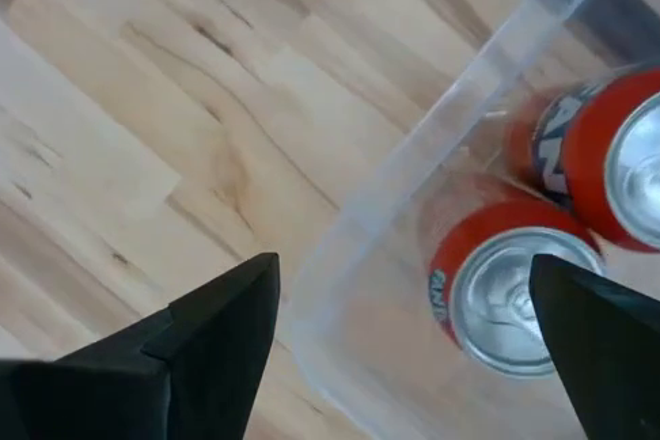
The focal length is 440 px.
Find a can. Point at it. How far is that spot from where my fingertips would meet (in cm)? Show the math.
Where the fingertips would meet: pixel (406, 275), depth ≈ 10.9 cm
Can: pixel (653, 148), depth ≈ 13.6 cm
Forward = object depth - fingertip depth = 13.6 - 10.9 = 2.7 cm
Right of the fingertips ≈ 8.0 cm
Down from the fingertips ≈ -3.5 cm
Distance = √(forward² + right² + down²) = √(2.7² + 8.0² + (-3.5)²) = 9.1 cm
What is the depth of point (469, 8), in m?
0.25
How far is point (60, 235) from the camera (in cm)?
29.6
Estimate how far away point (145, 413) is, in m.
0.05
